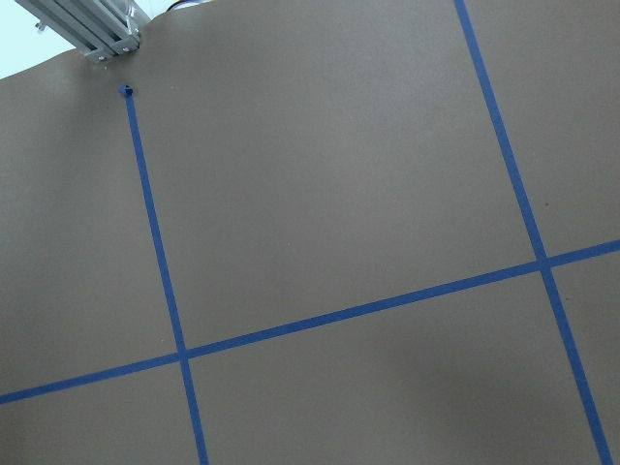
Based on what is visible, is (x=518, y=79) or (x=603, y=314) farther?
(x=518, y=79)

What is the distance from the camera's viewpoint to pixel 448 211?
46.8 cm

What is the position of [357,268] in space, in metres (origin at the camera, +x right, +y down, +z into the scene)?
(0.050, 0.040, 0.478)

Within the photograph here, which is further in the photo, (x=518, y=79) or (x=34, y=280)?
(x=34, y=280)

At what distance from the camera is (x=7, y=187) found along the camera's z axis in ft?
1.87

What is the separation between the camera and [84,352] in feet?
1.72

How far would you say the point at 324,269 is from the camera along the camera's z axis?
485mm

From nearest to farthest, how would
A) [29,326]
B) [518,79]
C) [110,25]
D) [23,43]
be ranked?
[518,79] < [110,25] < [29,326] < [23,43]

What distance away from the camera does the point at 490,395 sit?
0.44m

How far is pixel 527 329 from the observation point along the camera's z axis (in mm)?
442

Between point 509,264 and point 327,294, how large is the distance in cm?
18.7

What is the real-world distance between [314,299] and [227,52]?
0.31 meters

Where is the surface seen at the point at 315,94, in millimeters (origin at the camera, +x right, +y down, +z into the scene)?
(5, -155, 509)

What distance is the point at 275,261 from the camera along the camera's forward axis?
0.49 m

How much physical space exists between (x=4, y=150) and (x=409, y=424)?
1.941 feet

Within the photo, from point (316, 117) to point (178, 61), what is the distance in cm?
18.8

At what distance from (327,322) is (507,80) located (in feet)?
1.04

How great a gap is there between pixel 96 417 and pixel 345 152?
0.41 meters

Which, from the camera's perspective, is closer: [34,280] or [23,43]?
[34,280]

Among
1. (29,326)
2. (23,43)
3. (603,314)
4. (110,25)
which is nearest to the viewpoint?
(603,314)

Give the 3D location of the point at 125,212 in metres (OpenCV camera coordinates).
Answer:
(-0.222, -0.022, 0.535)

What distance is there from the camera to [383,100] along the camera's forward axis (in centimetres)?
49.4

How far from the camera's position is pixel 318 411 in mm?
469
